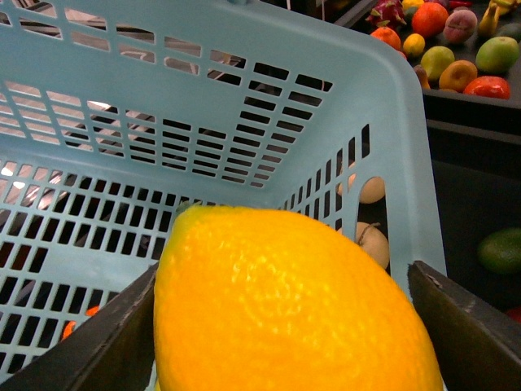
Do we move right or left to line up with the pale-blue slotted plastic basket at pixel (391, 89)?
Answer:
Right.
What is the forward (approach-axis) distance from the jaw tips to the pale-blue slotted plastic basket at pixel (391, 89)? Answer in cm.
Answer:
Around 12.5 cm to go.
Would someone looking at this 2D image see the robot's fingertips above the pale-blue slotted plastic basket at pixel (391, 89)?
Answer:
No.
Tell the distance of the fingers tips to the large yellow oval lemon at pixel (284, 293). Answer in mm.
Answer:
Approximately 33 mm.
